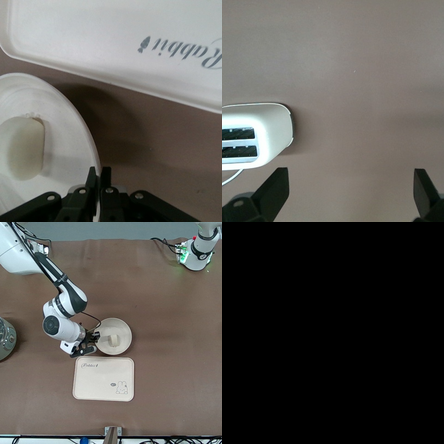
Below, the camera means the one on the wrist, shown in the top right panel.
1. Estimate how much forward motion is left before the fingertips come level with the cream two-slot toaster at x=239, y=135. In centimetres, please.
32.8
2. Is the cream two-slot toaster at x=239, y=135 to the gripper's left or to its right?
left
